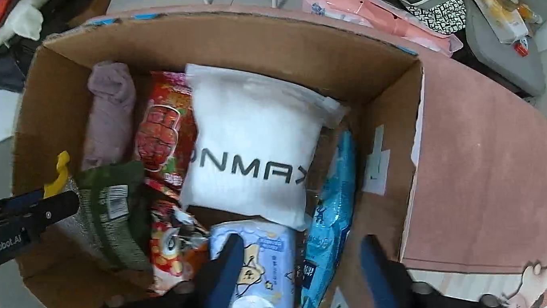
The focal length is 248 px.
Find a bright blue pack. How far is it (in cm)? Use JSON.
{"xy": [336, 200], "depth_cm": 19.6}
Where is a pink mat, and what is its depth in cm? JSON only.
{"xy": [495, 160], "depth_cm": 23.8}
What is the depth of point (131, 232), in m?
0.19
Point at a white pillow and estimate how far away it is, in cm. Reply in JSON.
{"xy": [256, 152], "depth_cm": 16.1}
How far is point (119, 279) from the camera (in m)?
0.22
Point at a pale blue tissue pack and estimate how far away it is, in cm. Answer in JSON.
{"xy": [264, 285], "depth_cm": 19.1}
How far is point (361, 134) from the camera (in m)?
0.22
